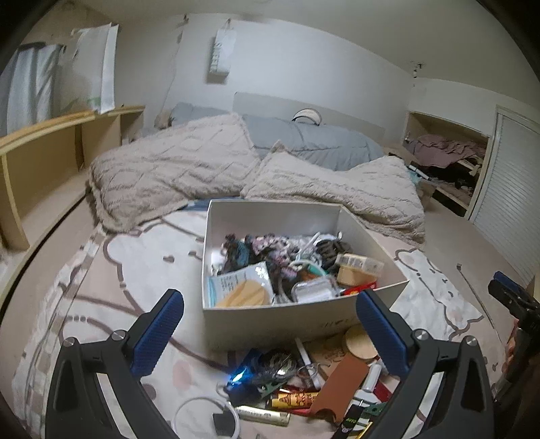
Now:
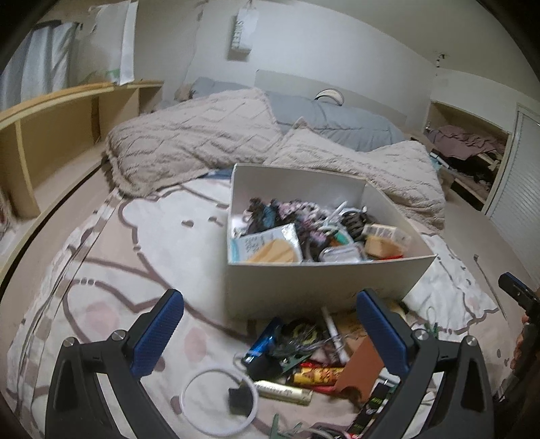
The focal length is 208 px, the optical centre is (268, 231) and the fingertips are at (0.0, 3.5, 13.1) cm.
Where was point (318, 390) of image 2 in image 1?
[295, 413]
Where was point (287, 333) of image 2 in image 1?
[264, 363]
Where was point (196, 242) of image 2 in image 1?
[177, 278]
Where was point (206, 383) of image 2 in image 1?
[193, 409]
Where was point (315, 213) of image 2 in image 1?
[286, 249]
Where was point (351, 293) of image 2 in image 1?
[324, 323]
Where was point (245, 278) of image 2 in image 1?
[219, 319]
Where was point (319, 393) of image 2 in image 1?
[296, 415]
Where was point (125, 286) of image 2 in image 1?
[114, 323]
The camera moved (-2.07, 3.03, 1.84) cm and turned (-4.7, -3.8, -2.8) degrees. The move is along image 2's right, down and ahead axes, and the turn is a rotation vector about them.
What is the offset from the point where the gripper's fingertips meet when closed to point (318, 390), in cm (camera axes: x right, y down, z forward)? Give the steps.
Same point in image 1: (295, 413)
Lens distortion: too large to triangulate
Depth ≈ 18.3 cm
Right of the camera ≈ 5.8 cm
Down from the camera ≈ 18.4 cm
Offset = (right, down, depth) - fingertips = (5.8, 18.4, 18.3) - (0.0, 3.5, 13.1) = (5.8, 14.9, 5.2) cm
Is that point where the fingertips would close? no
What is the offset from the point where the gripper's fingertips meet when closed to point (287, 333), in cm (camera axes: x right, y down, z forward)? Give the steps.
Same point in image 1: (264, 363)
Lens distortion: too large to triangulate
Depth ≈ 23.7 cm
Right of the camera ≈ 2.4 cm
Down from the camera ≈ 12.7 cm
Offset = (right, down, depth) - fingertips = (2.4, 12.7, 23.7) - (0.0, 3.5, 13.1) = (2.4, 9.2, 10.6) cm
Is that point where the fingertips would close? no
